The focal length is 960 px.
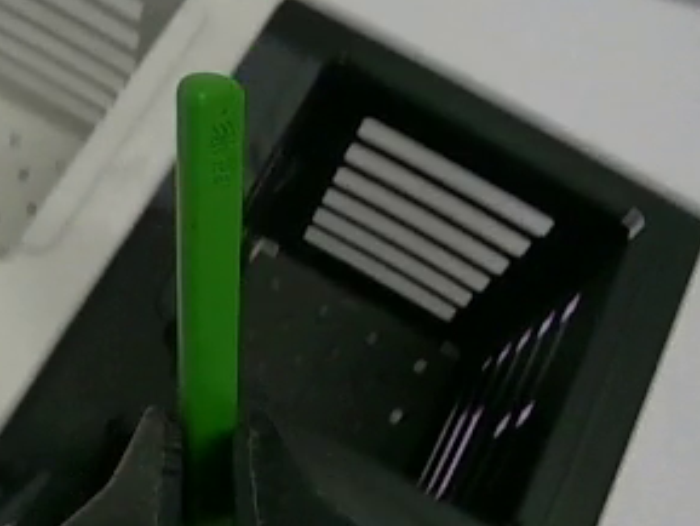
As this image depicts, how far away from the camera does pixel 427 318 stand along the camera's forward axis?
0.291 m

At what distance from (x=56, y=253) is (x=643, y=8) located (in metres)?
0.309

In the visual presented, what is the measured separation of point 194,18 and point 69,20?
5.4 centimetres

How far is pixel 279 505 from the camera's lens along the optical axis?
0.103 m

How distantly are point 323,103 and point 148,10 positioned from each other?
46 mm

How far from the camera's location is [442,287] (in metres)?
0.270

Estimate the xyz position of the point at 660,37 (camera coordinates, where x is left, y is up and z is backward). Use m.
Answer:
(-0.123, 0.091, -0.405)

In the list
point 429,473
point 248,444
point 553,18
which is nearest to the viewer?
point 248,444

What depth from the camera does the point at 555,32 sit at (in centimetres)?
39.3

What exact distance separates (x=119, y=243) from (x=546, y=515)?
3.76 inches

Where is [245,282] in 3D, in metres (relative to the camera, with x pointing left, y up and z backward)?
(0.033, -0.006, -0.293)

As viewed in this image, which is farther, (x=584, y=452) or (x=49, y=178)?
(x=49, y=178)

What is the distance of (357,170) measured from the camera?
0.780ft

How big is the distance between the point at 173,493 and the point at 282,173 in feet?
0.398

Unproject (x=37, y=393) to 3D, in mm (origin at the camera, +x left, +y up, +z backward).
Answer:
(56, -23, -165)

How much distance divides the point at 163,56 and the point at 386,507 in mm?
100

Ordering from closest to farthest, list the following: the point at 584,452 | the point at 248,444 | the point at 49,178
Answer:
the point at 248,444 → the point at 584,452 → the point at 49,178

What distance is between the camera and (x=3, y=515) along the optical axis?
156mm

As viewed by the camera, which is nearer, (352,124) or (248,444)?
(248,444)

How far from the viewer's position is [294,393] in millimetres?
285

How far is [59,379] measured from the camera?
0.167 meters

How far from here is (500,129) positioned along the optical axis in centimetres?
21.3

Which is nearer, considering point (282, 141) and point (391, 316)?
point (282, 141)
